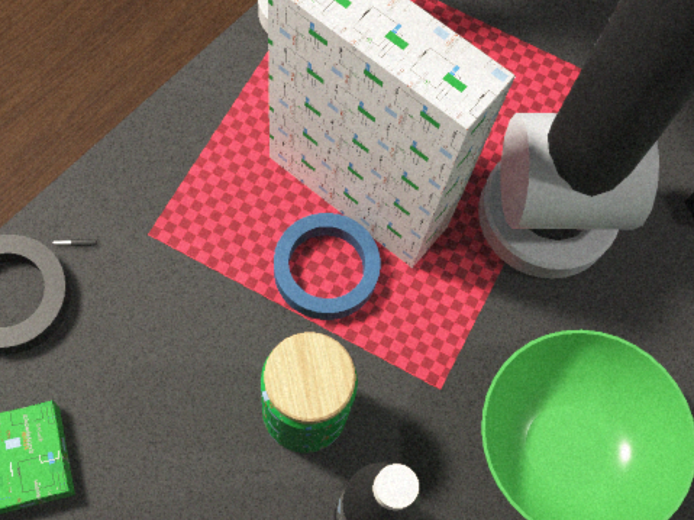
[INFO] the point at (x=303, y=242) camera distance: 0.949m
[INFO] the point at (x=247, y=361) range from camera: 0.901m
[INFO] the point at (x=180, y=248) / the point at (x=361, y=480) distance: 0.340m
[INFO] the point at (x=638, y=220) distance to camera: 0.861m
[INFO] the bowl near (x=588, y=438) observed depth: 0.895m
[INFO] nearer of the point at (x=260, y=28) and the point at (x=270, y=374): the point at (x=270, y=374)
